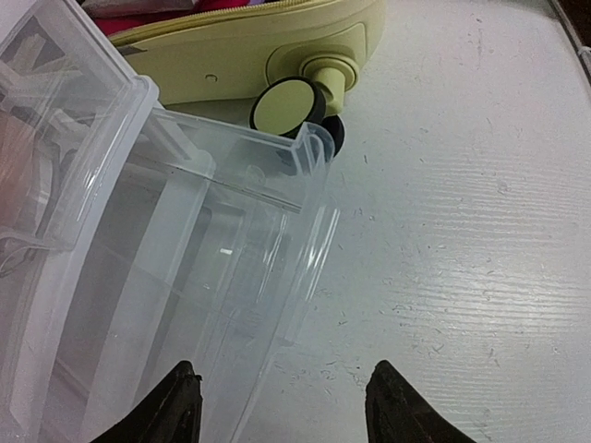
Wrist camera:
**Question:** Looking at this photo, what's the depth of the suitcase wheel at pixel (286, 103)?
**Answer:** 20.1 centimeters

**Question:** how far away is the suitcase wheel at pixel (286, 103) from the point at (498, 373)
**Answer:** 23.4 centimeters

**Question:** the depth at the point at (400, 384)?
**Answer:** 7.5 centimeters

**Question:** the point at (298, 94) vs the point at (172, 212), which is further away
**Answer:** the point at (298, 94)

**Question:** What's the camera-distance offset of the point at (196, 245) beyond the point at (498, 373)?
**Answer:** 7.2 centimeters

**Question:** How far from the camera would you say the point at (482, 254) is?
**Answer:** 19.3 centimeters

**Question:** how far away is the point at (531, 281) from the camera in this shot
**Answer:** 17.7 centimeters

